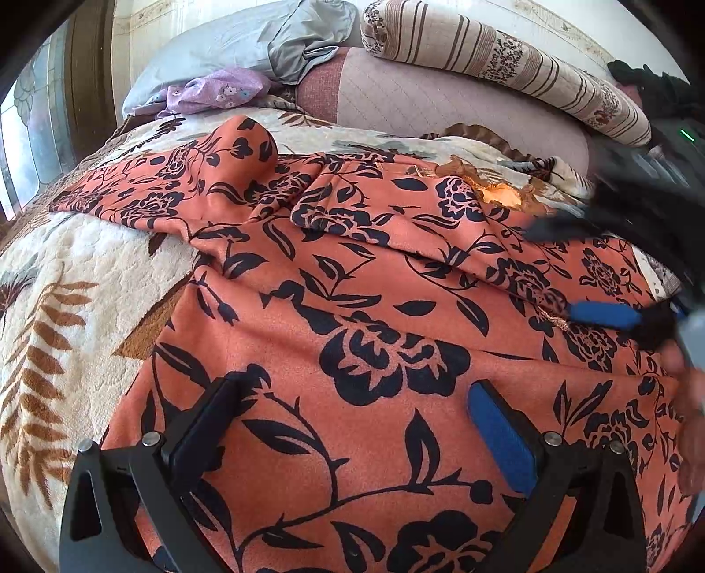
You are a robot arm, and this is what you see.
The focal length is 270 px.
Q: In terms of distance from the camera, by what margin does the spot at x=354, y=120 exceed the spot at x=322, y=447, in centimeters? Answer in a sentence.
A: It's 36.2 centimetres deeper.
Q: camera to the mauve cushion located at x=441, y=106 distance pls
In centimeters, please. Tell me briefly.
A: Approximately 40.8 centimetres.
Q: Is the lilac cloth located at x=216, y=88 set back farther from the camera than the spot at x=250, y=507? (Y/N)
A: Y
